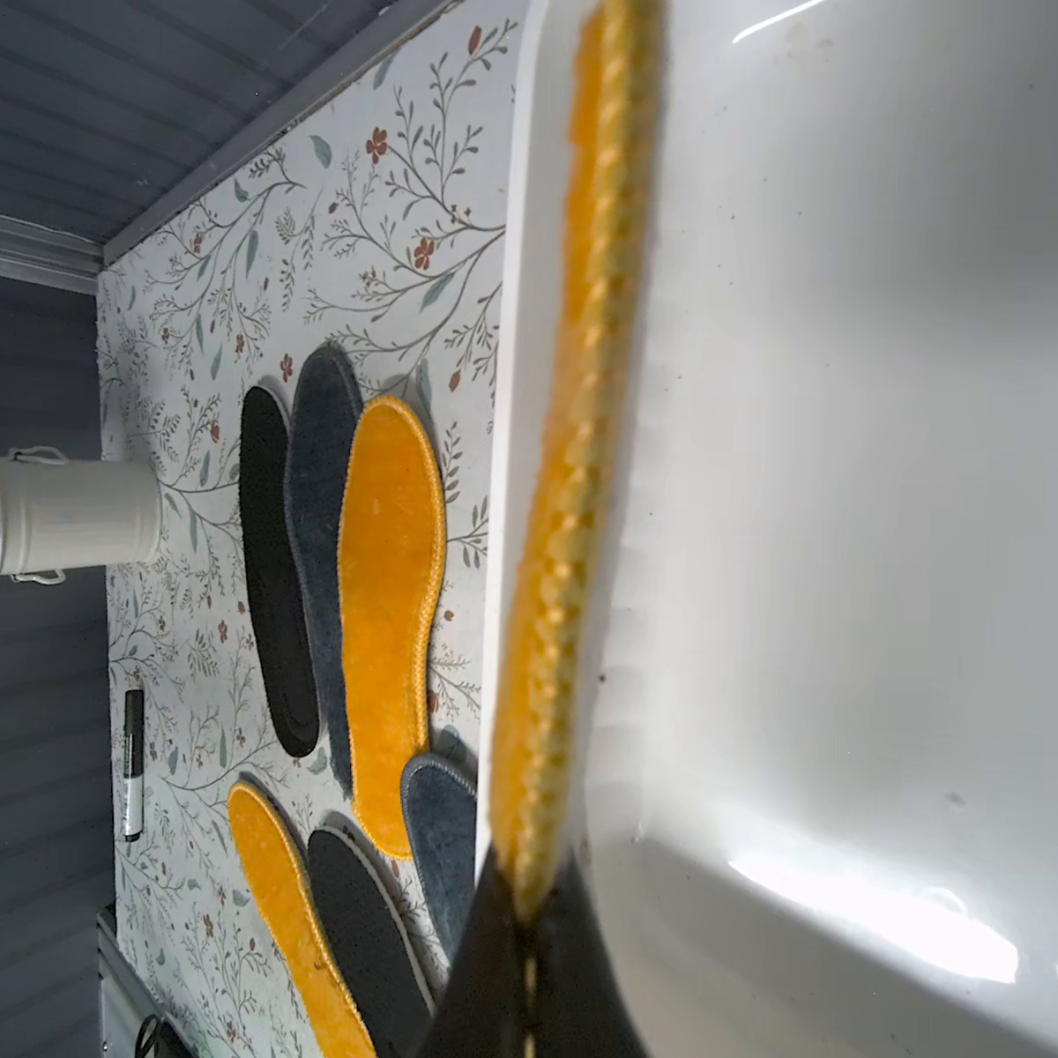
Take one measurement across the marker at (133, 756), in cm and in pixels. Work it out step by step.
Real span ~ 14.5 cm
Edges: (133, 840), (134, 689)
Span in the image = sqrt((134 - 133)**2 + (840 - 689)**2) = 151 px
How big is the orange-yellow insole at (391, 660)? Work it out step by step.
Real span ~ 23.5 cm
Edges: (391, 398), (391, 855)
Span in the image = 855 - 398 = 457 px
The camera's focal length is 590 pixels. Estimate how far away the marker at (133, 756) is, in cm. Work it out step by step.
Depth = focal length * real span / span in the image = 590 * 14.5 / 151 = 56.7 cm
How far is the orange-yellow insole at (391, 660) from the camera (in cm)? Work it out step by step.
Depth = focal length * real span / span in the image = 590 * 23.5 / 457 = 30.3 cm
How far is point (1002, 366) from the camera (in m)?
0.157
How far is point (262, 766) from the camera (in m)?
0.444
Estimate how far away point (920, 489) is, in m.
0.170
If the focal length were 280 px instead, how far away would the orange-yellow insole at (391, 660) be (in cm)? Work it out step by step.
Depth = focal length * real span / span in the image = 280 * 23.5 / 457 = 14.4 cm
